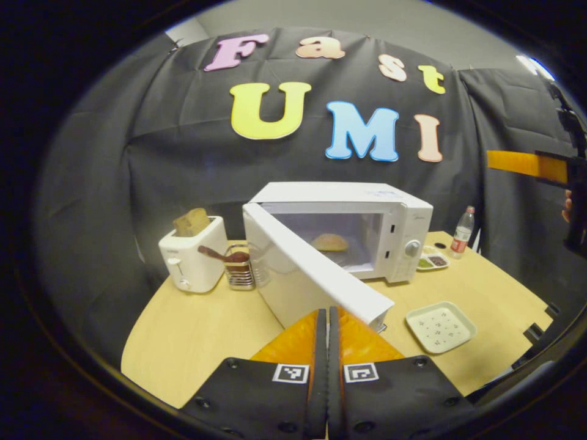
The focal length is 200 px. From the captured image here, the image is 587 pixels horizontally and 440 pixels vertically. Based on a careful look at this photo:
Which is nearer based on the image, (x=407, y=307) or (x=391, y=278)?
(x=407, y=307)

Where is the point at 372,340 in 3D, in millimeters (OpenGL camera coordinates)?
(40, -76, -82)

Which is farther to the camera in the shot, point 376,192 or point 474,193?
point 474,193

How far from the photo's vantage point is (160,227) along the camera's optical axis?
29.60 inches

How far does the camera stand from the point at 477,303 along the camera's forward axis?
32.5 cm

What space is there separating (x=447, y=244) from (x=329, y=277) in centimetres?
87.5

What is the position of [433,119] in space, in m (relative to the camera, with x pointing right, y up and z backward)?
(0.763, 0.678, -0.765)

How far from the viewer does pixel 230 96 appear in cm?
67.8

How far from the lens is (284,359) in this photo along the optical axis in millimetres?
73

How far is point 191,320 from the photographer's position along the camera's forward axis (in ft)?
1.251

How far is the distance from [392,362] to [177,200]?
89.4cm

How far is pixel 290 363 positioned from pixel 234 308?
0.443m

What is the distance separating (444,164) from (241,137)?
1.079m

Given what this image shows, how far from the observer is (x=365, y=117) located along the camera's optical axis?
2.553 ft

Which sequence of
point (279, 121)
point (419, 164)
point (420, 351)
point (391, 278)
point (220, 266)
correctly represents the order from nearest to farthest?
point (420, 351) → point (391, 278) → point (220, 266) → point (279, 121) → point (419, 164)

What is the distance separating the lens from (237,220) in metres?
0.813

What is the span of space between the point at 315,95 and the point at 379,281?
913mm

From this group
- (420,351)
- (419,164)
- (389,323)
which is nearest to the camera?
(420,351)

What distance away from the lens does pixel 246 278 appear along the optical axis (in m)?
0.514

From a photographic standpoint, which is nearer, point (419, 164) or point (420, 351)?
point (420, 351)

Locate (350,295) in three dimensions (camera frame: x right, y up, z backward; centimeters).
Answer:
(4.4, -6.9, -14.2)

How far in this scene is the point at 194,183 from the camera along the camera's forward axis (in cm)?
74.0

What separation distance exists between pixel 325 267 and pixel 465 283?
61.4 cm
